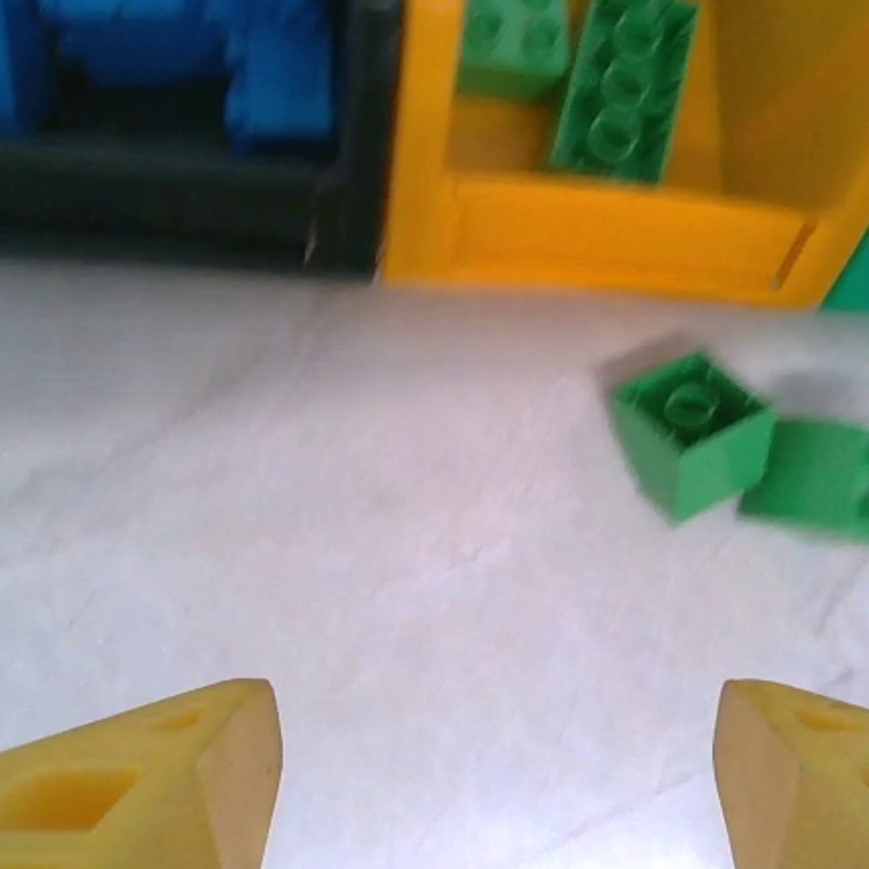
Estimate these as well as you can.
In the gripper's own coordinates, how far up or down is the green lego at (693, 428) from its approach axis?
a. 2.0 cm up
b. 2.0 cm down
b
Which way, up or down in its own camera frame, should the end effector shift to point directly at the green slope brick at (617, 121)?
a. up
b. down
a
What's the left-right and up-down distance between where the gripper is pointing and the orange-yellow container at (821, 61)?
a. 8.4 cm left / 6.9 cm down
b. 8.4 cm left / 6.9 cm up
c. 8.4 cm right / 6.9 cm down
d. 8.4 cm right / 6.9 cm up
d
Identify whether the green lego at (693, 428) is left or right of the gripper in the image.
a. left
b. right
b
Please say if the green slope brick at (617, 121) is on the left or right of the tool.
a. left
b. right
b
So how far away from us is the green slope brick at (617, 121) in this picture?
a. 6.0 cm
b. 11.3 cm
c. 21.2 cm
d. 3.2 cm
c
